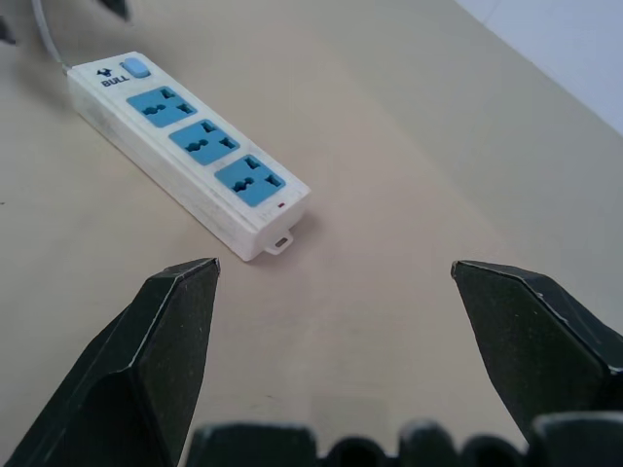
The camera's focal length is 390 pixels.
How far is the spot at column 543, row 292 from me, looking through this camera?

Roughly 7.1 centimeters from the viewpoint.

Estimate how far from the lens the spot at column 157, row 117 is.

Roughly 24.4 centimeters from the viewpoint.

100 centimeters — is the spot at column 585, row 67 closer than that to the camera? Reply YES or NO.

YES

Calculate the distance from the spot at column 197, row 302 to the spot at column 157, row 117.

approx 19.5 centimeters

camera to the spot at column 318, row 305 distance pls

24.0 centimeters.

